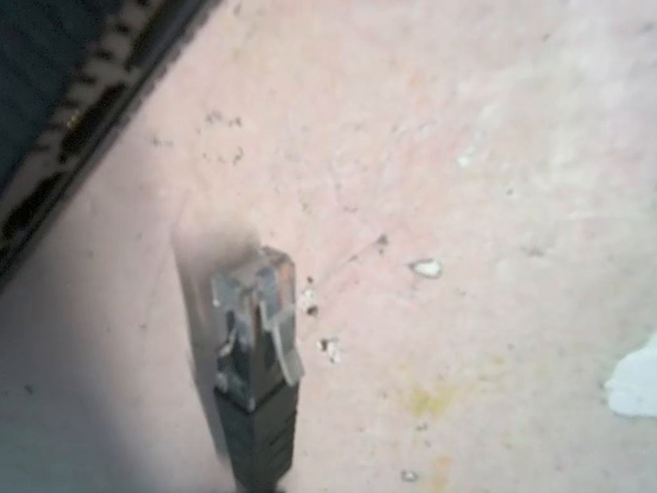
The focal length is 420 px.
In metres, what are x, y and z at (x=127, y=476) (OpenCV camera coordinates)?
(-0.046, 0.049, 0.089)

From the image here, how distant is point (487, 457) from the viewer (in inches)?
3.58

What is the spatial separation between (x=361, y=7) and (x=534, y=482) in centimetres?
9.1

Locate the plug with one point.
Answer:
(253, 330)

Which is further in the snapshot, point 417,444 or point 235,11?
point 417,444

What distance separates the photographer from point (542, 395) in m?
0.09

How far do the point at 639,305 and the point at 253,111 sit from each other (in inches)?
2.83

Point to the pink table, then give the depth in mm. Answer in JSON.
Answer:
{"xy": [522, 53], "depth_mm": 67}

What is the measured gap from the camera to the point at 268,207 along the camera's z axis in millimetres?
72

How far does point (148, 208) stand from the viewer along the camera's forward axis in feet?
0.23

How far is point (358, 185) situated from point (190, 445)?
0.204 feet

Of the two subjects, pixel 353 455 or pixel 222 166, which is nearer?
pixel 222 166

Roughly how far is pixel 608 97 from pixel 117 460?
11.0 cm

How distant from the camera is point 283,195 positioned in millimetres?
71

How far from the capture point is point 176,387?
8.2cm

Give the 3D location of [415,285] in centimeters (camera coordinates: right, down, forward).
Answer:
(1.5, 0.7, 7.8)

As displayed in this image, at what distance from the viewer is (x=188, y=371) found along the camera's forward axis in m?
0.08

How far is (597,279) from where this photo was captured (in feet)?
0.26
